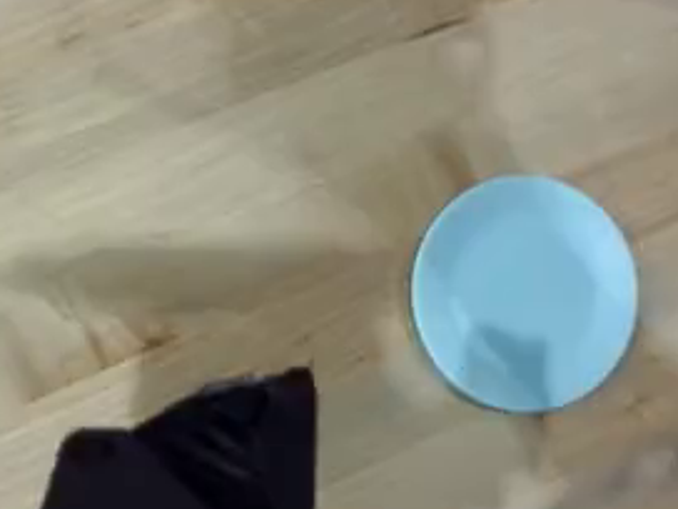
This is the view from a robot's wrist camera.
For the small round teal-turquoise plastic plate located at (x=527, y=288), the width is 113 mm.
